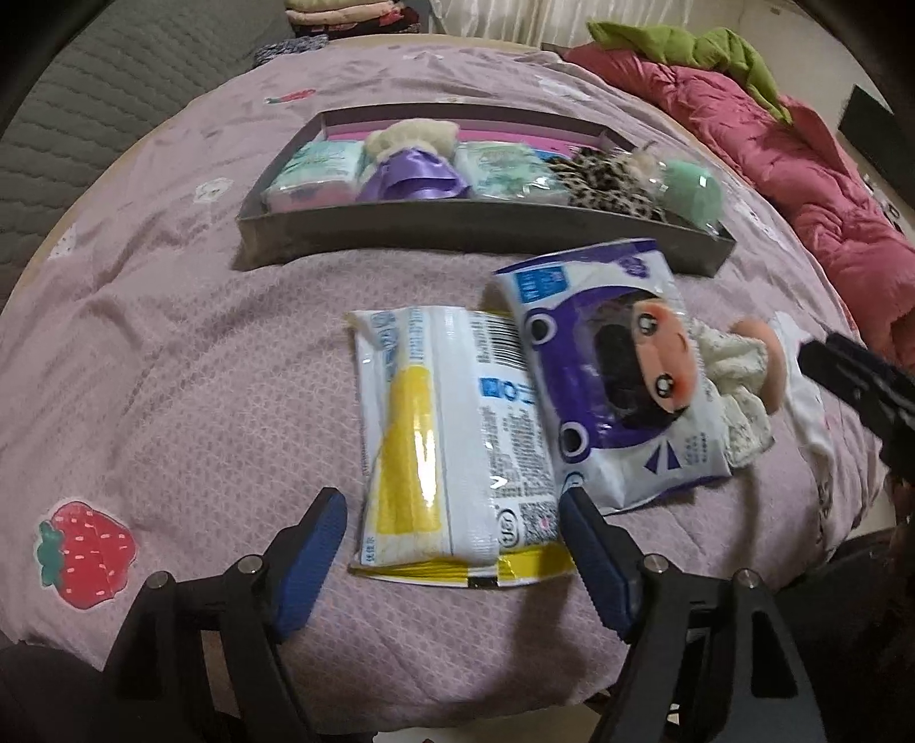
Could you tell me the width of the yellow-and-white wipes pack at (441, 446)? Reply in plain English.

Maybe 6.4 centimeters.

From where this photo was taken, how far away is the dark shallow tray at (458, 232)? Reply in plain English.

It's roughly 15.2 centimeters from the lens.

